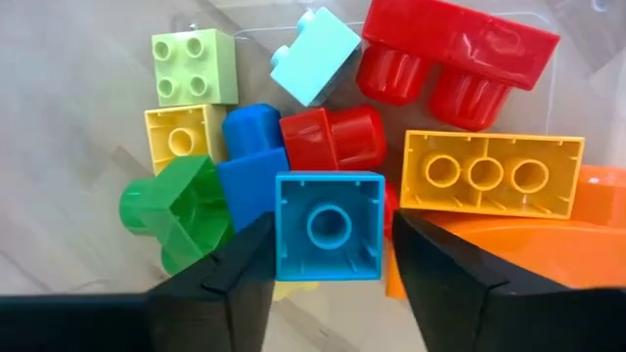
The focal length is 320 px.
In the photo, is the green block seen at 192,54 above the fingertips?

Yes.

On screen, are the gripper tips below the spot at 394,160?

Yes.

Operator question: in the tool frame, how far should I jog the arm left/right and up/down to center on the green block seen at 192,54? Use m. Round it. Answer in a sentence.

The sideways and vertical offset from the gripper's axis to the green block seen at 192,54 is 0.06 metres left and 0.06 metres up.

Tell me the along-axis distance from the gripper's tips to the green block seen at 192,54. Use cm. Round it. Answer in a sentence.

The green block seen at 192,54 lies ahead of the gripper tips, along the gripper axis, by 6 centimetres.

